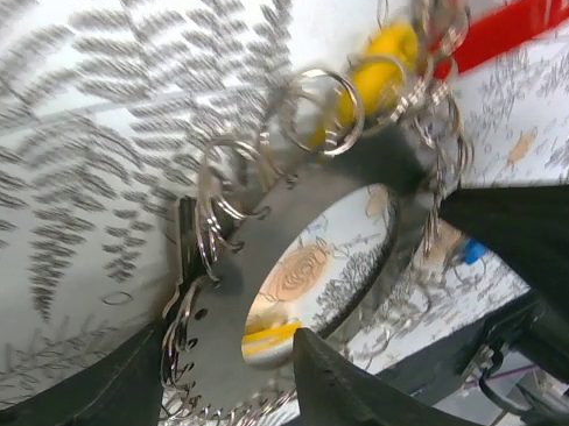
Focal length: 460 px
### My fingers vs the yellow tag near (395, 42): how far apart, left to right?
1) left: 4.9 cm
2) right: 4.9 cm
2)

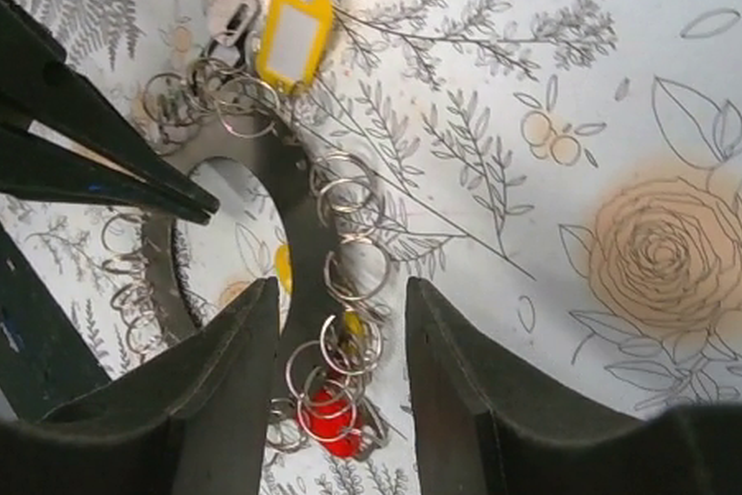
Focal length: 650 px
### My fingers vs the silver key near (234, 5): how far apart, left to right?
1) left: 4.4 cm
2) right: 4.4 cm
1)

